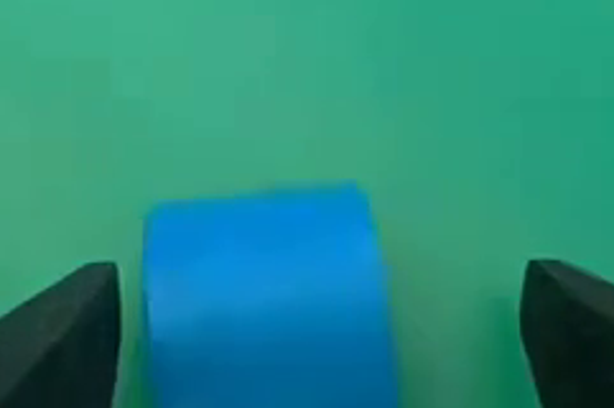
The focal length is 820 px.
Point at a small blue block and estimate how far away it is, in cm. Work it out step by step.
Pixel: (268, 325)
Endpoints: (146, 347), (390, 323)
Size in the image = sqrt((390 - 146)**2 + (347 - 323)**2) = 245 px
Real size ~ 3.1 cm
Depth = focal length * real size / size in the image = 820 * 3.1 / 245 = 10.4 cm
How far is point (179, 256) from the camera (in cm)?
11.0
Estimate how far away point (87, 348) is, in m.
0.09
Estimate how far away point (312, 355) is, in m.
0.10
